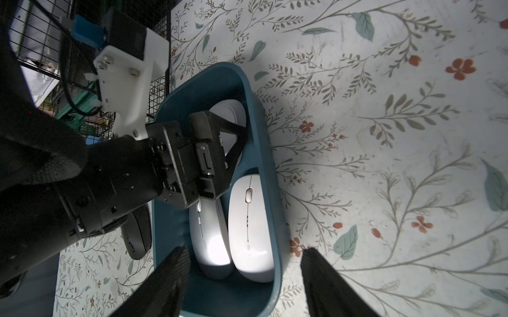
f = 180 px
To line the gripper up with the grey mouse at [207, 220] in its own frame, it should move 52 millimeters to the left and 88 millimeters down.
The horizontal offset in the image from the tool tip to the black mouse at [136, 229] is 194 millimeters to the left.
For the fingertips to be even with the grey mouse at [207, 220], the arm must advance 110 millimeters.
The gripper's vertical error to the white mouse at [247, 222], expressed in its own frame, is 65 millimeters down.
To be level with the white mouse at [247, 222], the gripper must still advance 85 millimeters.
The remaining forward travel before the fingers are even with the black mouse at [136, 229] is 161 millimeters.
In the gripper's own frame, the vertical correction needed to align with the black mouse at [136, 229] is 160 millimeters down.
